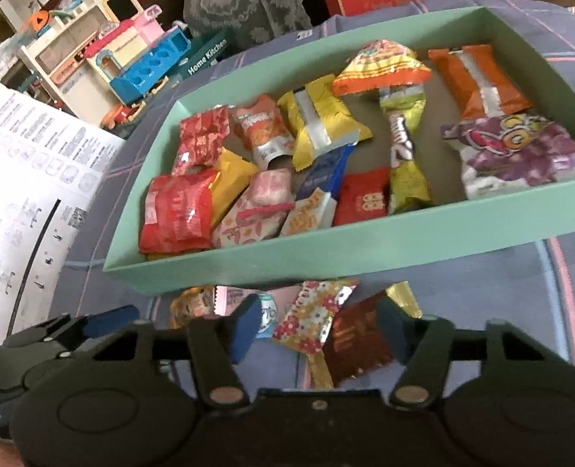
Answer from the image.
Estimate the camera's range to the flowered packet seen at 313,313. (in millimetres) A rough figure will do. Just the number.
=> 178
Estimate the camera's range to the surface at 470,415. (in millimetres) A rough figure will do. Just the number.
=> 43
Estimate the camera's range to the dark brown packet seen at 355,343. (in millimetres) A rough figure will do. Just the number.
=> 168
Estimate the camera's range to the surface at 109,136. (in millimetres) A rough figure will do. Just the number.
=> 611
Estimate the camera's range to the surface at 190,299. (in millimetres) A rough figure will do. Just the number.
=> 228
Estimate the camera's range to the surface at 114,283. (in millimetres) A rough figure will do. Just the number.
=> 311
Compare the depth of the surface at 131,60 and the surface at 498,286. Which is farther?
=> surface at 131,60
